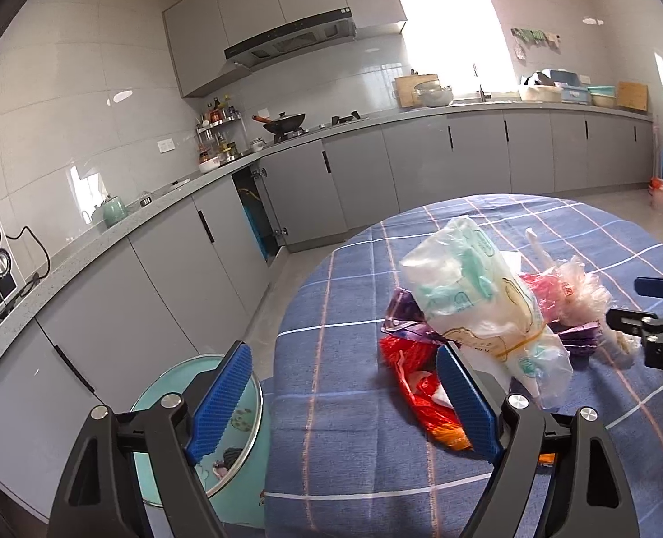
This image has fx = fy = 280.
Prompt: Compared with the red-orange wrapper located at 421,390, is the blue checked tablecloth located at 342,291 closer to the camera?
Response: No.

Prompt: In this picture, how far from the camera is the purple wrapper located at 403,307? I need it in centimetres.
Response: Approx. 23.0 centimetres.

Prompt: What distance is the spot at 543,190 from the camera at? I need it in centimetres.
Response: Approx. 159.7 centimetres.

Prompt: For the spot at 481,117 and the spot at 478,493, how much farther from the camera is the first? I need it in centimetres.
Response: Approx. 130.8 centimetres.

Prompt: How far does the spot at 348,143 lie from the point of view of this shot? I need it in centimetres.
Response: Approx. 162.6 centimetres.

